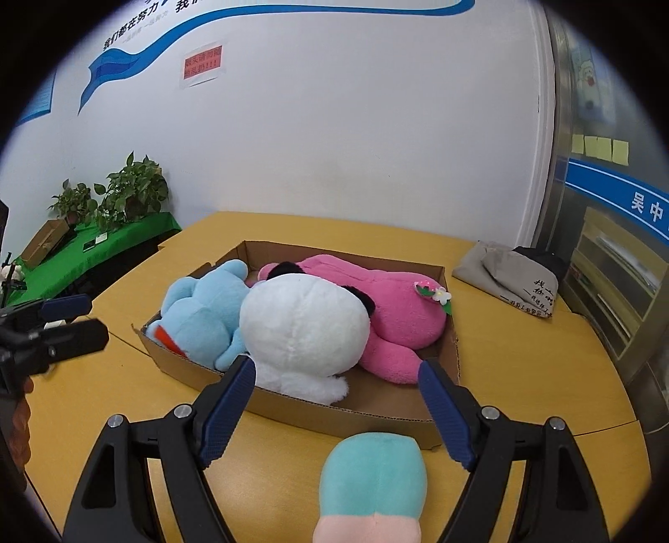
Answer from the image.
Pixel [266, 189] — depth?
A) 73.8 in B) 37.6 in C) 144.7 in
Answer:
B
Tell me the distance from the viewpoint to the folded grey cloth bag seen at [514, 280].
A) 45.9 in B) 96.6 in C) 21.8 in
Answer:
C
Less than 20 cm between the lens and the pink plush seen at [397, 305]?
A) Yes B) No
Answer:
B
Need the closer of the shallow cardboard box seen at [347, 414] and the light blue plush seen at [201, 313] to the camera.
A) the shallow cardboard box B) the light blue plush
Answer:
A
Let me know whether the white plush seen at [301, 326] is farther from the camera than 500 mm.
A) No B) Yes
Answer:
A
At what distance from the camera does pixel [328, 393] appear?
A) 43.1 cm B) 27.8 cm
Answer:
B
